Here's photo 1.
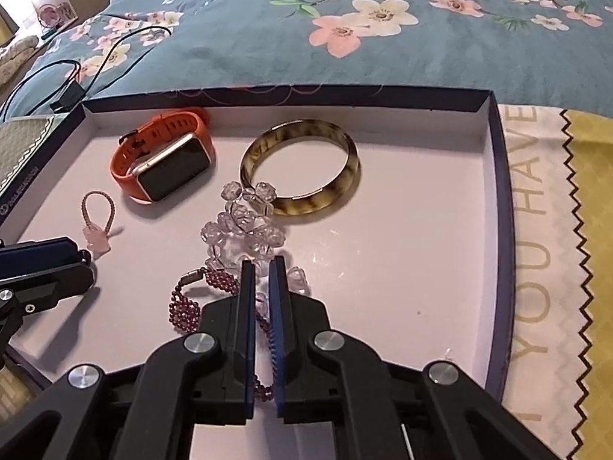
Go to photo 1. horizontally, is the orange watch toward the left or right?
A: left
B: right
A
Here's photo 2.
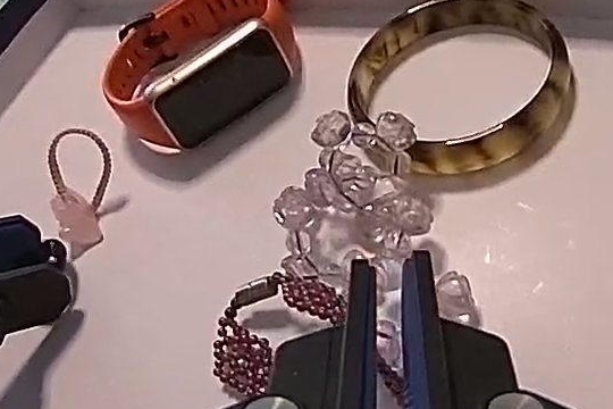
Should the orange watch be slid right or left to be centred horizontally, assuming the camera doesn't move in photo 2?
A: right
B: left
A
